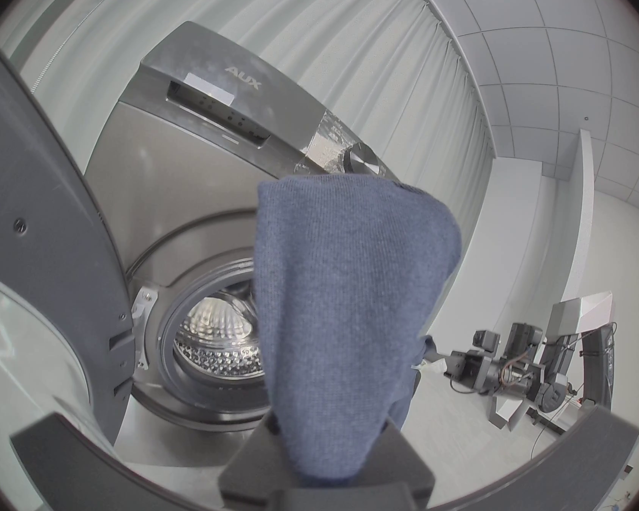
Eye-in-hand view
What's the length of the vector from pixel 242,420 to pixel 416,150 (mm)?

1526 mm

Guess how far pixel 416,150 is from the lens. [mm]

1113 mm

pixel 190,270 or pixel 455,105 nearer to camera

pixel 190,270

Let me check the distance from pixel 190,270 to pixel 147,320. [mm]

89 mm

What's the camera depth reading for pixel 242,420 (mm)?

320 mm

